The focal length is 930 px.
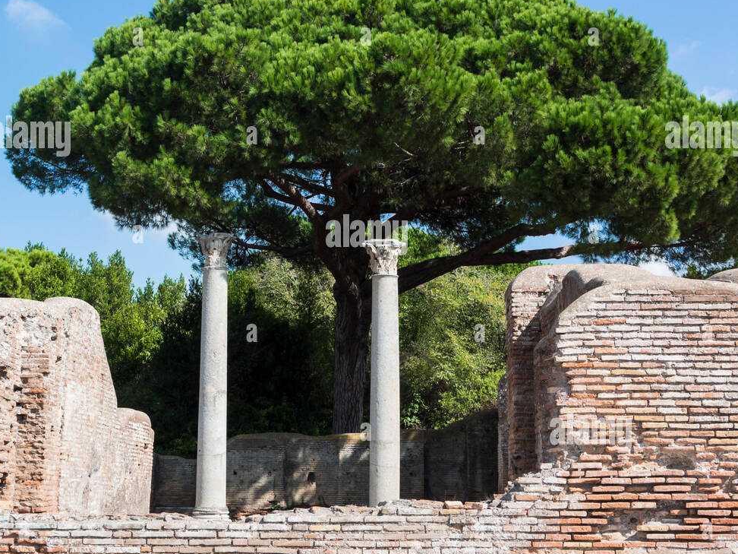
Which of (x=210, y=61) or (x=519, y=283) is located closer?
(x=519, y=283)

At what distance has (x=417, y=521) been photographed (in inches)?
281

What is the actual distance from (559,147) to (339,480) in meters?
7.16

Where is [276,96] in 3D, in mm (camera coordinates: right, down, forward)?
(-1425, -2791, 14337)

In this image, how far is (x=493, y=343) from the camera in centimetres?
2318

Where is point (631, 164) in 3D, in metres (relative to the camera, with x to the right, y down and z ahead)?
(3.81, -1.63, 13.51)

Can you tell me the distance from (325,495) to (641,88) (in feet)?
29.7

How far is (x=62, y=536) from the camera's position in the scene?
24.4 feet

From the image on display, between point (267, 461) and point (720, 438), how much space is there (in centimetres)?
1144

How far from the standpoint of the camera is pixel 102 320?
90.5ft

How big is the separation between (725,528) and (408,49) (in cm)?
890

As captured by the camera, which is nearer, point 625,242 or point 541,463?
point 541,463

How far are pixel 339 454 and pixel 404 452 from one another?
3.97 ft

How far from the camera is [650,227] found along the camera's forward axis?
14037mm

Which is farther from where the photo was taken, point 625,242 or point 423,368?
point 423,368

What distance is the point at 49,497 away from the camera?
9.48 m

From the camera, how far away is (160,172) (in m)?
14.1

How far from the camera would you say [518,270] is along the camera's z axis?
86.3ft

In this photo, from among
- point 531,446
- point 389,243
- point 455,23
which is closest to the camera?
point 531,446

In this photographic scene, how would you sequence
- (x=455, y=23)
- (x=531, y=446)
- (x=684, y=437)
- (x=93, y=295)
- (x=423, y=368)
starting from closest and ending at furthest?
(x=684, y=437)
(x=531, y=446)
(x=455, y=23)
(x=423, y=368)
(x=93, y=295)

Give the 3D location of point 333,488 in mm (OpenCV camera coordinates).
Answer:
(-637, 3806, 16791)

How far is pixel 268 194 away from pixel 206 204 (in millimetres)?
2332

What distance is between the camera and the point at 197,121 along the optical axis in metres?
14.6
